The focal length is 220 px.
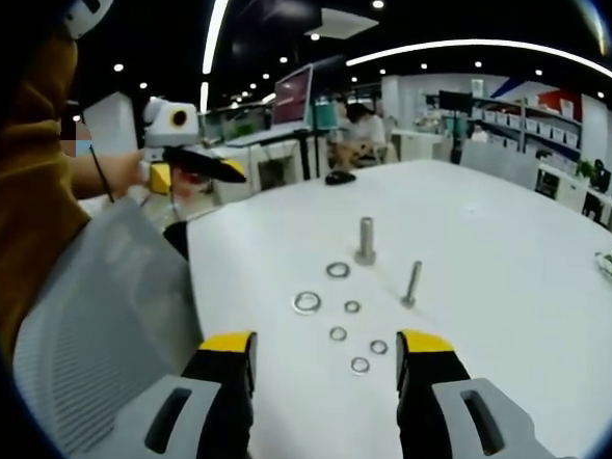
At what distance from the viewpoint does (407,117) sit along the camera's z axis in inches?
156.69

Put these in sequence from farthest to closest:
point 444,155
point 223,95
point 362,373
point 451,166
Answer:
point 223,95
point 444,155
point 451,166
point 362,373

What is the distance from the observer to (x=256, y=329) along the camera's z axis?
224mm

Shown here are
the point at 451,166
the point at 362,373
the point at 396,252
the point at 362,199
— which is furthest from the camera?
the point at 451,166

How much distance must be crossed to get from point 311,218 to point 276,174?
1.89 metres

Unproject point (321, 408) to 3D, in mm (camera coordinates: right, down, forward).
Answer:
(11, 149, 138)

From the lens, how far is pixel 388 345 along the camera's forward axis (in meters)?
0.19

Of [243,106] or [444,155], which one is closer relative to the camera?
[444,155]

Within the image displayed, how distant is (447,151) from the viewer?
2.64 m

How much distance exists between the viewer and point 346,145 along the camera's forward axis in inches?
88.34

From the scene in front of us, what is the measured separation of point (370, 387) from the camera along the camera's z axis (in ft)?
0.49

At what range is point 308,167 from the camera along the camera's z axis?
39.14 inches

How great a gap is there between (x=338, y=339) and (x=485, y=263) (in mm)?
267

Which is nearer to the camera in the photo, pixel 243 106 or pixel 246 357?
pixel 246 357

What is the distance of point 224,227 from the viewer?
0.47m

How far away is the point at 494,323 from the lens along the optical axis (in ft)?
0.56

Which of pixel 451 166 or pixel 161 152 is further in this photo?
pixel 451 166

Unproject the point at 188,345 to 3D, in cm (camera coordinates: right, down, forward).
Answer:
(-14.0, 13.3, 20.5)

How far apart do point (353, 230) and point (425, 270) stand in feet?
0.53

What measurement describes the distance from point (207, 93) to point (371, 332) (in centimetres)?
526.9

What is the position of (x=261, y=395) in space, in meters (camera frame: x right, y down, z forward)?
(-0.042, 0.147, 0.153)

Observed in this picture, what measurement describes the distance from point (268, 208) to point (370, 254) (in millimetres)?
315

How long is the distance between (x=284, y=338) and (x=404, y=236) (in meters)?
0.27
